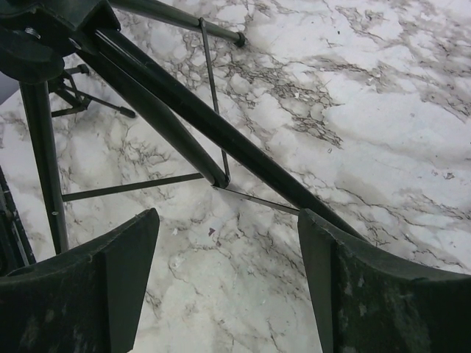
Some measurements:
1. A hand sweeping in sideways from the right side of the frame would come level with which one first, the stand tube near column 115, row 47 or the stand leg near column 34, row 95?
the stand tube
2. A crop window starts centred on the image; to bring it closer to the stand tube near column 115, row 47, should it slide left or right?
left
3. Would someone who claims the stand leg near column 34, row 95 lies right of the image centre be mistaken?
yes
